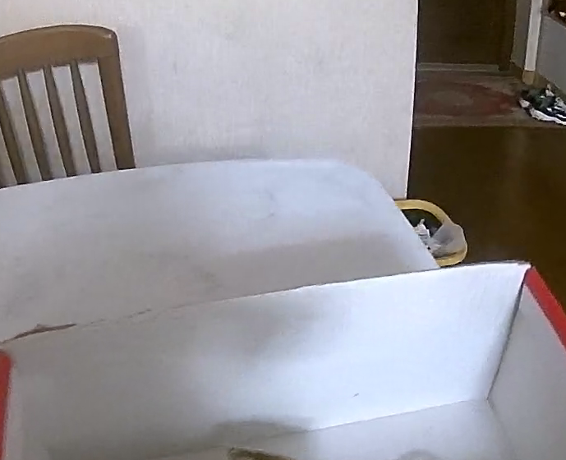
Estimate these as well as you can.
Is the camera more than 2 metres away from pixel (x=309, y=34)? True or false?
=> false
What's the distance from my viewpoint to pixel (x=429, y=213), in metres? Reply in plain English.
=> The camera is 1.39 metres from pixel (x=429, y=213).
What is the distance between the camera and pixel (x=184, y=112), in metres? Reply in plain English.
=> Estimated at 1.27 metres.
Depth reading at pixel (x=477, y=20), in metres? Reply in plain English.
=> Close to 2.83 metres.
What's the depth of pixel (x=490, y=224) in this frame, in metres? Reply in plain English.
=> Looks like 1.89 metres.
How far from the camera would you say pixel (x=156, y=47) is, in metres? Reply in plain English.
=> Approximately 1.18 metres.
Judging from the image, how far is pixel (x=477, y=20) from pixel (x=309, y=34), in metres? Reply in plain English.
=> About 1.96 metres, straight-line.
